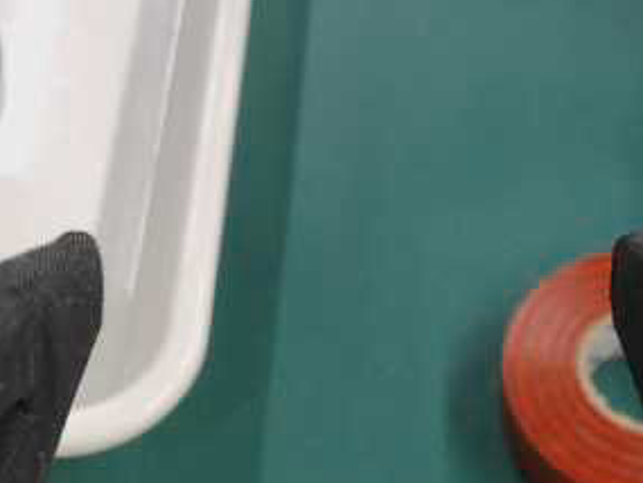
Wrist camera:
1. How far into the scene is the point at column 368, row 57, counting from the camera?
17.5in.
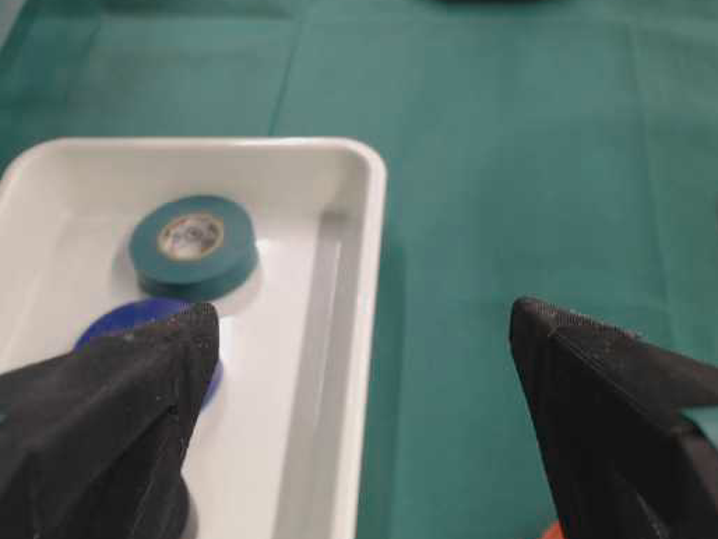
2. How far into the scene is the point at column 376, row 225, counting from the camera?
18.8in.
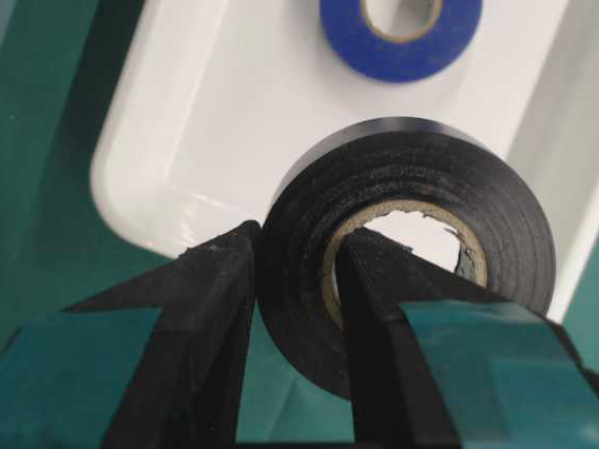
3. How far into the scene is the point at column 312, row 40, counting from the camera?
13.1in.
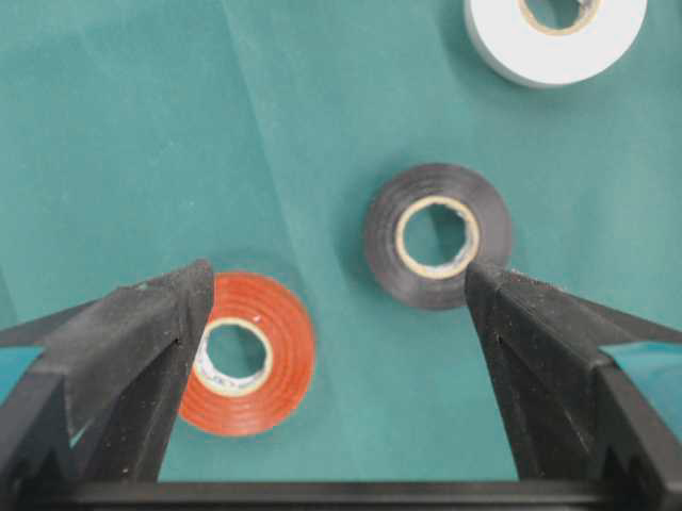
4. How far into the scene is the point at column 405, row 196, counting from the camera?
12.0in.
